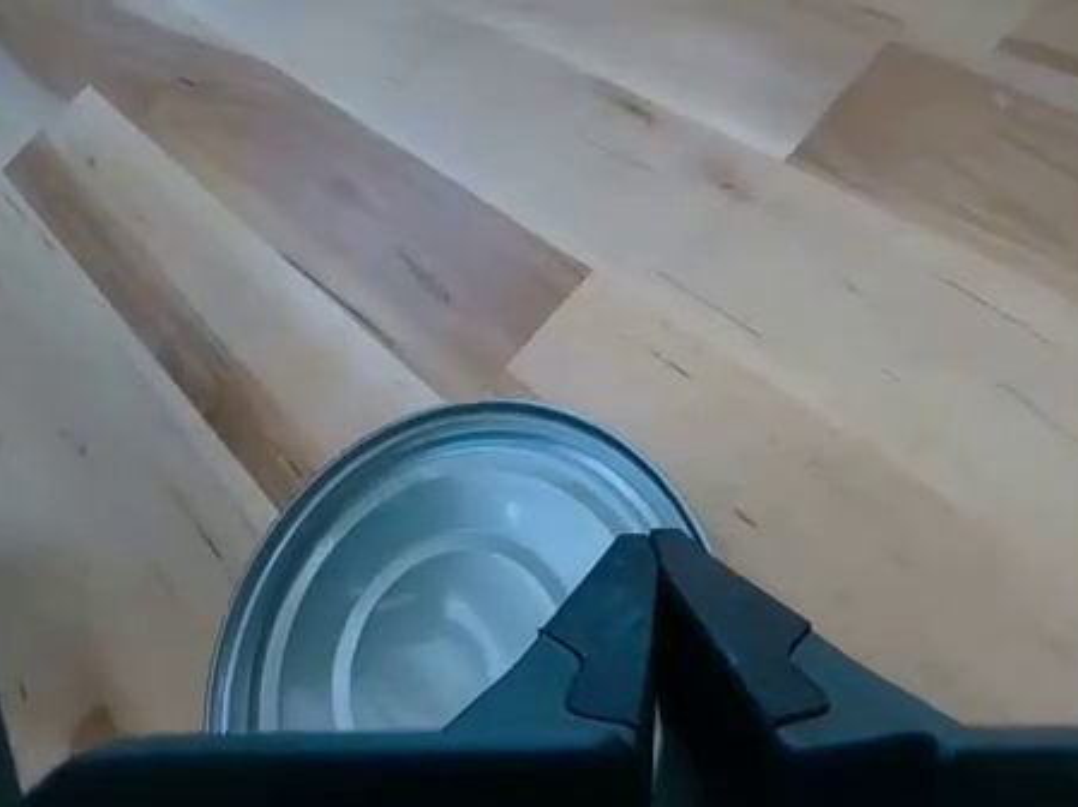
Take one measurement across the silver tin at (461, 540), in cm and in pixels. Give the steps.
Real span: about 8.4 cm
Edge pixels: (206, 721), (613, 434)
Span in the image = sqrt((613 - 206)^2 + (721 - 434)^2) = 498 px
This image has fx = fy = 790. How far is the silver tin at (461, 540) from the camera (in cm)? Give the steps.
Depth = focal length * real span / span in the image = 790 * 8.4 / 498 = 13.3 cm
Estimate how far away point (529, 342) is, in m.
0.160
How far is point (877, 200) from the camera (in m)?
0.148
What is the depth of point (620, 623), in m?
0.077
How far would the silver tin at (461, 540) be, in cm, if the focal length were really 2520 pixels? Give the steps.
Depth = focal length * real span / span in the image = 2520 * 8.4 / 498 = 42.5 cm
